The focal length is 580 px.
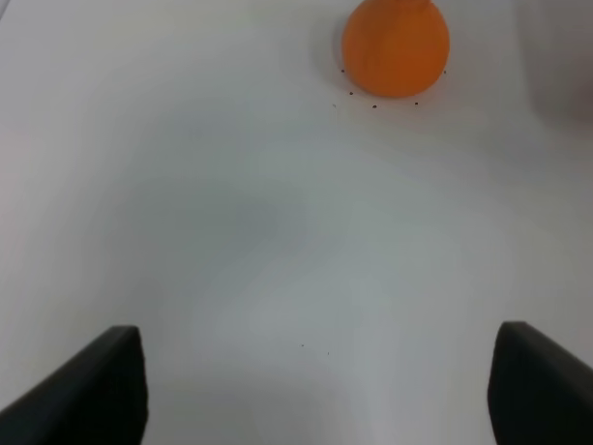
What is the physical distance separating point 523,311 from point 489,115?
0.545 ft

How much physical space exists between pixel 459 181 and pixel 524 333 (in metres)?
0.328

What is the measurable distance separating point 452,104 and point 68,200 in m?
0.303

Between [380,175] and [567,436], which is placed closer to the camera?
[567,436]

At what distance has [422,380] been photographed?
0.353 metres

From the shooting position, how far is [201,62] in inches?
19.97

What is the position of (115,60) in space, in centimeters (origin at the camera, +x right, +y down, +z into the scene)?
(-15.6, -14.0, 51.2)

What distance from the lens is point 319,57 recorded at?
19.87 inches

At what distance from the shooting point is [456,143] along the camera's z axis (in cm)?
44.8

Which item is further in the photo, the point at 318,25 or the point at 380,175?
the point at 318,25

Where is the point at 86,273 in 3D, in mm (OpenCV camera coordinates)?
(-142, 34, 401)

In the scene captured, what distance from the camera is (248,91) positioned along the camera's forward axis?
48.6 cm

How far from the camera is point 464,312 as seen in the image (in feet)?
1.228

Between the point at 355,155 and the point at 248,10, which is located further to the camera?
the point at 248,10

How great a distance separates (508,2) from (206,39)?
0.898 ft

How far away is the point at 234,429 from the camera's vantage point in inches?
13.48

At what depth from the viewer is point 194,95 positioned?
1.596 feet
